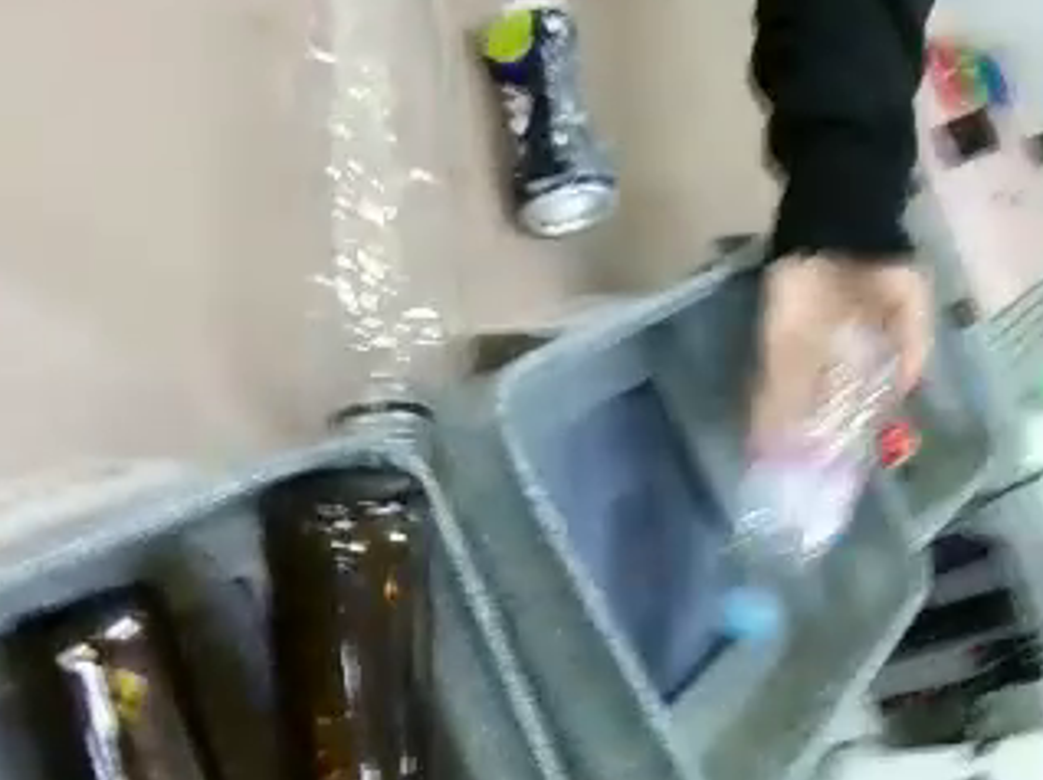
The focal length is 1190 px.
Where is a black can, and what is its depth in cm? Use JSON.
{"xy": [546, 116], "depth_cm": 62.0}
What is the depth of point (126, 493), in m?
0.335
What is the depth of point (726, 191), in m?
0.869
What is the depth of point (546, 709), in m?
0.483
